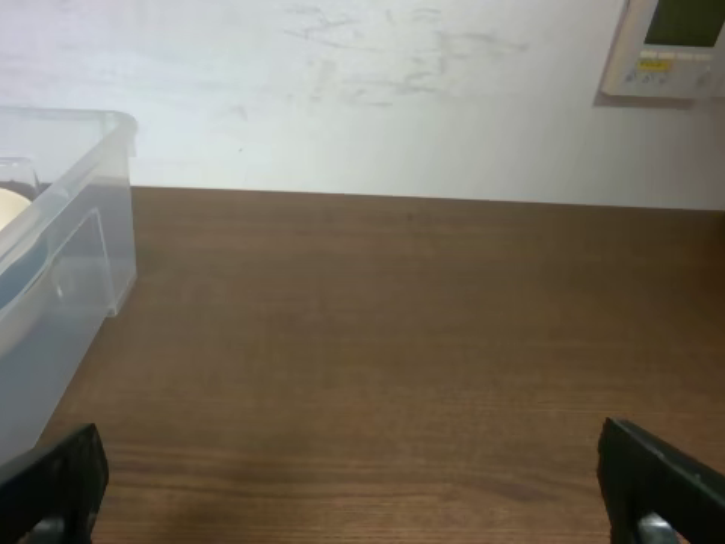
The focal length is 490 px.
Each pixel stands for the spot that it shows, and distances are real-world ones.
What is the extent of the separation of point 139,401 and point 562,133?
554mm

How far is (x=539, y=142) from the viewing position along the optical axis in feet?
2.024

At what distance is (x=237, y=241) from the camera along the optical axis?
1.643 feet

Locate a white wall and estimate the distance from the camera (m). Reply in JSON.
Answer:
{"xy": [360, 91], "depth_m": 0.566}

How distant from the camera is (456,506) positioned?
0.893 feet

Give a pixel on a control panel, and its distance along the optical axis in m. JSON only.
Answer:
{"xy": [692, 44], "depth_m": 0.562}

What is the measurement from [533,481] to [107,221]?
33.3 cm

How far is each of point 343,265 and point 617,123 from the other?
1.300 ft

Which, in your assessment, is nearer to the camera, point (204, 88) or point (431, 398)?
point (431, 398)

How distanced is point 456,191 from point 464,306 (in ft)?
0.810

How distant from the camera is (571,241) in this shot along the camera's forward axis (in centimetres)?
56.5

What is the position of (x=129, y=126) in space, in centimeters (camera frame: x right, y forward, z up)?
(-17.9, 36.5, 11.2)

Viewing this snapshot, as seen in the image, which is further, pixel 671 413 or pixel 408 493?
pixel 671 413

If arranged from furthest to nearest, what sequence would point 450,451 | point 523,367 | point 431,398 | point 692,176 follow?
point 692,176
point 523,367
point 431,398
point 450,451

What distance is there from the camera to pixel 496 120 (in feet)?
1.960

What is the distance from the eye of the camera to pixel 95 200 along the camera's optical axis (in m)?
0.321

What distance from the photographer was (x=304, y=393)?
0.332 metres

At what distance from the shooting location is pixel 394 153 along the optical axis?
1.996 ft

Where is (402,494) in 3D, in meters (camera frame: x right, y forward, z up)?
(0.022, 0.275, -0.125)
